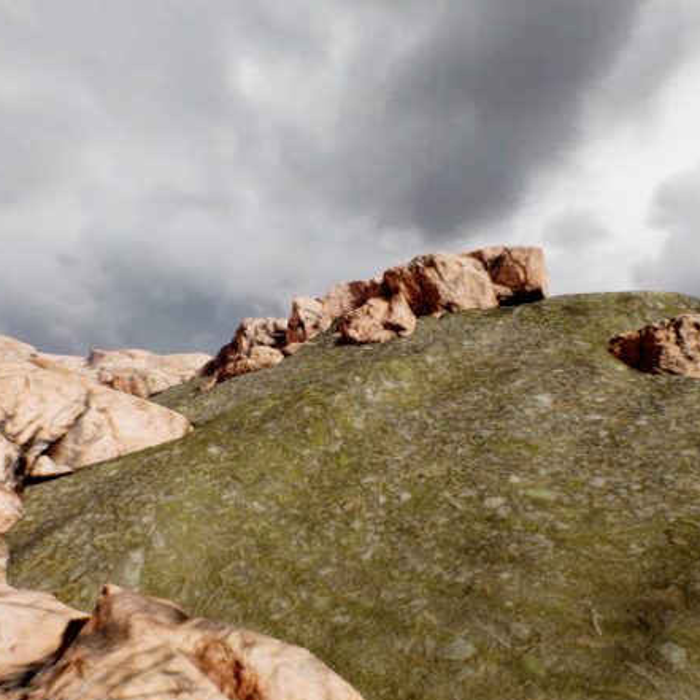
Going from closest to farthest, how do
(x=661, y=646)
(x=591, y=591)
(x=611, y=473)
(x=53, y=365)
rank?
(x=661, y=646)
(x=591, y=591)
(x=611, y=473)
(x=53, y=365)

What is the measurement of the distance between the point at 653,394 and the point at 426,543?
1104 inches

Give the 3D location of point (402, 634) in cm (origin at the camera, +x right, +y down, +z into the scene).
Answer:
(205, 1124, 1908)

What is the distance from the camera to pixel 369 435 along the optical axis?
41077mm

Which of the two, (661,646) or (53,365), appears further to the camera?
(53,365)

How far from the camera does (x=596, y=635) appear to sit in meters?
16.9

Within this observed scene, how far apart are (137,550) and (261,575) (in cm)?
664

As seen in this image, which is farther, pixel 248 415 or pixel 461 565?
pixel 248 415

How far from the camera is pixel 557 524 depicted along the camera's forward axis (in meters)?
25.9

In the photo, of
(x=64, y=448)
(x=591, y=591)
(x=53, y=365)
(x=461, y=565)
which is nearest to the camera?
(x=591, y=591)

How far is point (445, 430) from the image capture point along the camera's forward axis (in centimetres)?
4180

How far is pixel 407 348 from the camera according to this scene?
70802mm

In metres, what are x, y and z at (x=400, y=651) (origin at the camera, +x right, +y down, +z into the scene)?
(1.88, 11.28, 18.00)

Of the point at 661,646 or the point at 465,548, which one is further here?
the point at 465,548

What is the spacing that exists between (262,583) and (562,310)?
62.6 meters

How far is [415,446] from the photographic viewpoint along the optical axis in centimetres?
3969

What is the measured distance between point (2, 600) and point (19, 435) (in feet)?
57.9

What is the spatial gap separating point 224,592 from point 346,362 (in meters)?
50.6

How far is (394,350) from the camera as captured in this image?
7224cm

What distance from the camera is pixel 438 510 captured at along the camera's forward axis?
29924mm

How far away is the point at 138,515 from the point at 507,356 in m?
45.0

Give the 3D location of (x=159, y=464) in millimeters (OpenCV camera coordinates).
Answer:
(-13443, 8212, 34779)

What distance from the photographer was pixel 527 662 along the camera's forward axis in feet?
53.1
